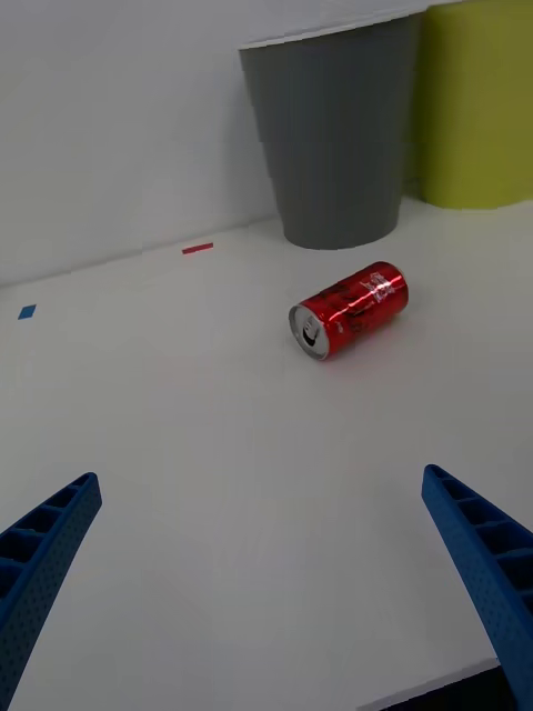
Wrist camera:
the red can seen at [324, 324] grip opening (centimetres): 5
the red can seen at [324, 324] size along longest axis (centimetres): 11
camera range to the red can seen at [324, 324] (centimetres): 36
